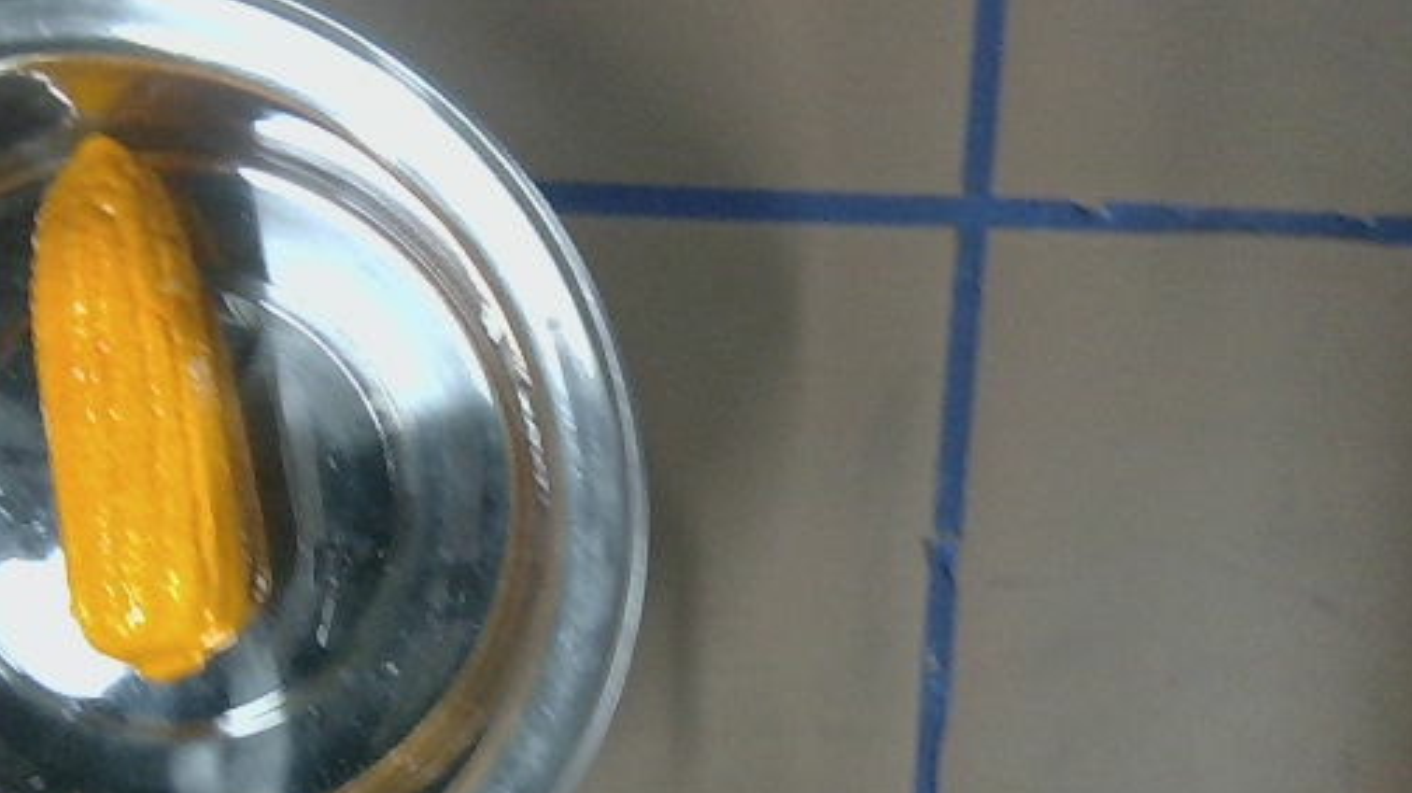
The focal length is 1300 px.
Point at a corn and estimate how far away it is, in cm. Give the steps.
Position in the image: (161, 536)
Opposite edges: (97, 135), (183, 677)
Apparent size = sqrt((183 - 97)**2 + (677 - 135)**2) = 549 px
True size ~ 13.5 cm
Depth = focal length * true size / apparent size = 1300 * 13.5 / 549 = 32.0 cm
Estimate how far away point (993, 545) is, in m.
0.417
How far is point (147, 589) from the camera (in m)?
0.313
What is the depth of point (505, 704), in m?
0.287
